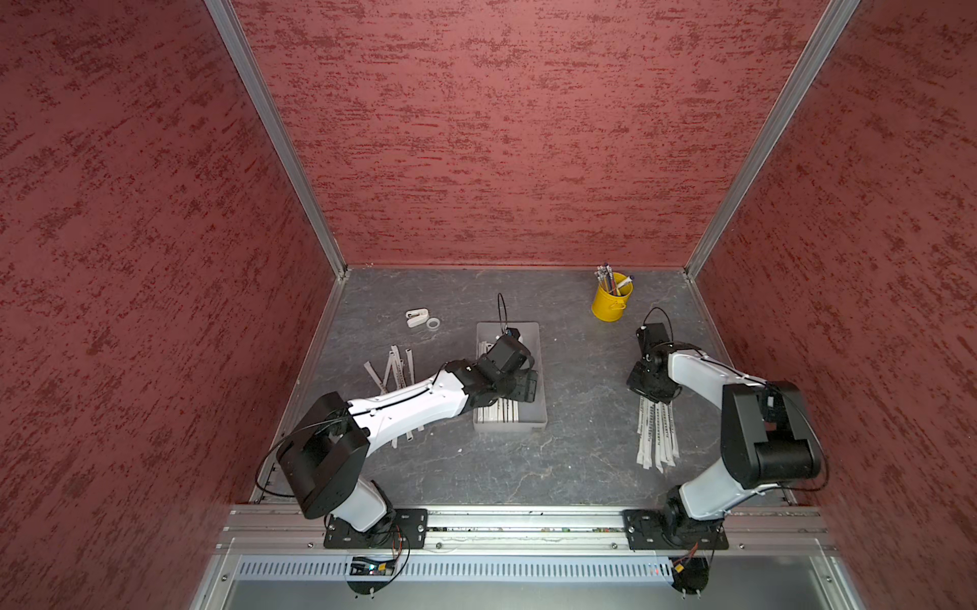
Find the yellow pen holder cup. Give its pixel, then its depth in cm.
(608, 307), 104.5 cm
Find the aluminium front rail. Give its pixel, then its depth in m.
(756, 527), 0.774 m
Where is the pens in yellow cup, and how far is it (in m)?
(604, 272), 0.976 m
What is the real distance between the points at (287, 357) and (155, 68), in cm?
65.0
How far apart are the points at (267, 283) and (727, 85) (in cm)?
116.2
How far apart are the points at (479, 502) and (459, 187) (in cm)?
79.1
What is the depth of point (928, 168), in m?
0.58
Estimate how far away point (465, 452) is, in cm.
85.8
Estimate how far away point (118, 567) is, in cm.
54.6
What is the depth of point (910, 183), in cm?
60.8
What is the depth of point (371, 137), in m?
0.92
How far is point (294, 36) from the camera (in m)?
0.76
